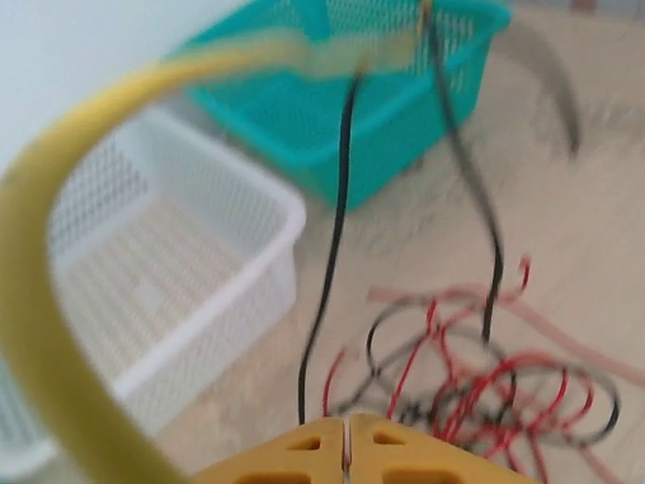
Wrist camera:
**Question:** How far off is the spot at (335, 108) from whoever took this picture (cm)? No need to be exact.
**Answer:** It's about 62 cm away.

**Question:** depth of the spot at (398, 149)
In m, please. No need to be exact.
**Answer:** The camera is 0.47 m from the spot at (398, 149).

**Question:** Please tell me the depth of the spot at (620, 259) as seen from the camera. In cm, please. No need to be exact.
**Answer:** About 37 cm.

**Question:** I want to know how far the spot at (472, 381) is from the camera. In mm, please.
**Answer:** It's roughly 343 mm from the lens.

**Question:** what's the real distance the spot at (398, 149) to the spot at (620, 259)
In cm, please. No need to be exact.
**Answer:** About 21 cm, straight-line.

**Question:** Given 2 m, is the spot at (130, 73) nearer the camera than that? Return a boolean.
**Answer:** True

